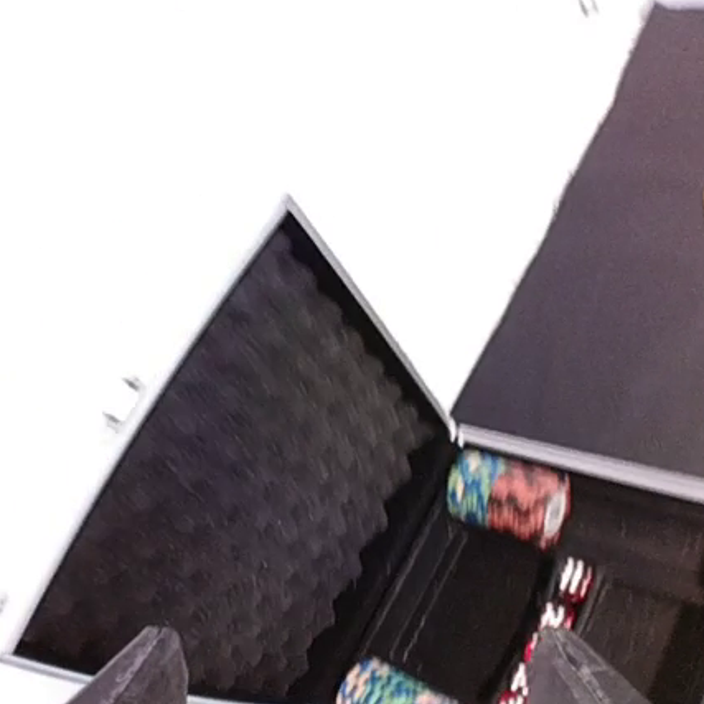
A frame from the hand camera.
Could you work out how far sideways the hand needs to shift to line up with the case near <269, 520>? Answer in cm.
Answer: It's 4.1 cm left.
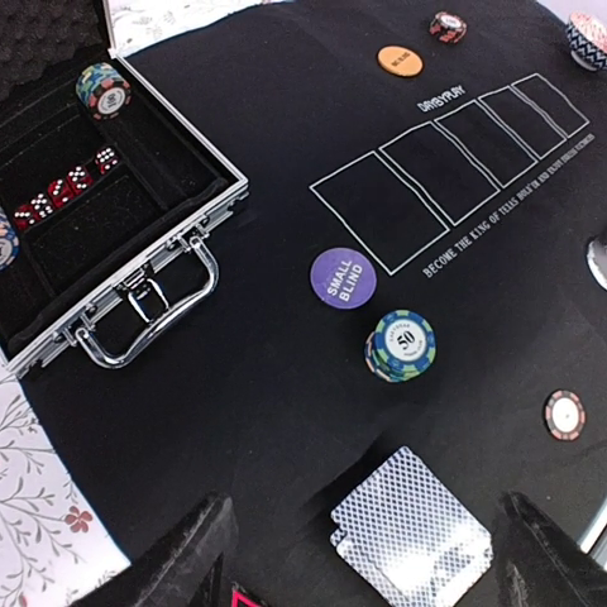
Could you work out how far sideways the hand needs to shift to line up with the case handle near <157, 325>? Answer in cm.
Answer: It's 13.2 cm left.
